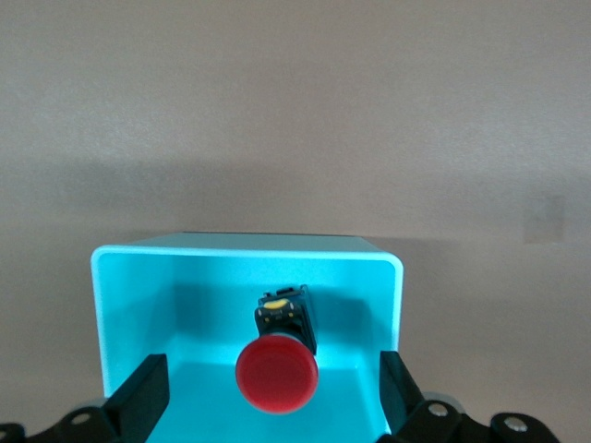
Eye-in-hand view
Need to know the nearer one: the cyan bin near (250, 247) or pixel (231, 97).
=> the cyan bin near (250, 247)
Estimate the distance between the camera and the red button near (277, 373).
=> 16.3 centimetres
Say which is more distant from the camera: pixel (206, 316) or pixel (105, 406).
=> pixel (206, 316)
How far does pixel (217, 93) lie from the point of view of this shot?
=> 22.2 centimetres
